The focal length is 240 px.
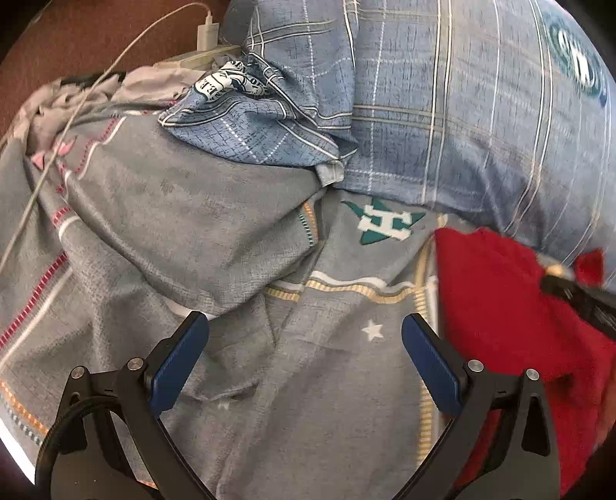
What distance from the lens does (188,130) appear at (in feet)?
0.587

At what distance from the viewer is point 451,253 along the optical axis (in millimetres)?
201

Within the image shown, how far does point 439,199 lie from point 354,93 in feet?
0.559

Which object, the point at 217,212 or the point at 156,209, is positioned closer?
the point at 156,209

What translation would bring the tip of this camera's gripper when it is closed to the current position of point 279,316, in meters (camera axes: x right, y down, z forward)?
(-0.019, 0.015, 0.051)

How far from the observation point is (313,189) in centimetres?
26.0

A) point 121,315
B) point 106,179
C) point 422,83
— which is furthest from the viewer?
point 422,83

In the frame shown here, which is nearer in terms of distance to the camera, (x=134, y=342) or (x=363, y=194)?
(x=134, y=342)

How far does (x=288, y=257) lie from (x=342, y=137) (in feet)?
0.524

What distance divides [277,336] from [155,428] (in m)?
0.131

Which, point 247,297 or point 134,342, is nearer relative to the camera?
point 134,342

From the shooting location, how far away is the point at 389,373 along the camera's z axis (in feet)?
0.464

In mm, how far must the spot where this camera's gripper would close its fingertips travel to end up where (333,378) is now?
53

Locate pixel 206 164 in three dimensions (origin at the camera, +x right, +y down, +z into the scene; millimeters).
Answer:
(-87, -79, 188)

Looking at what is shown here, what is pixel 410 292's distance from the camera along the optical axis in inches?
7.06

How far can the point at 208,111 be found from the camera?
0.191 meters

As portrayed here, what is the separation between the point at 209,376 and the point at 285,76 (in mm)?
328

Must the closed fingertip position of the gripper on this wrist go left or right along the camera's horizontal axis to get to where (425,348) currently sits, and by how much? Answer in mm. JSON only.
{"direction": "right", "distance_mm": 51}

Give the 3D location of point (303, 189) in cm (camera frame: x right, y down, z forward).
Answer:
(-0.1, -6.7, 24.5)

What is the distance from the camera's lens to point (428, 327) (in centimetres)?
9.2

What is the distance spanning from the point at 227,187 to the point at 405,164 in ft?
0.691

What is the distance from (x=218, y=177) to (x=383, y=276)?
0.538 ft

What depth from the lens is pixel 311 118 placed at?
23.4 centimetres

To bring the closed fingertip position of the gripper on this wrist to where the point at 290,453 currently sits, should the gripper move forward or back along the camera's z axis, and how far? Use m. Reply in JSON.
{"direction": "back", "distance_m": 0.026}

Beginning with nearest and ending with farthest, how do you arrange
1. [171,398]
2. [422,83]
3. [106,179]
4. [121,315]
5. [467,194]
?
[171,398] < [121,315] < [106,179] < [422,83] < [467,194]

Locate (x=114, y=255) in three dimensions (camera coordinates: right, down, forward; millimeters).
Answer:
(-109, 2, 104)

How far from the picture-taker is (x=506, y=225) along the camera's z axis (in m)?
0.235
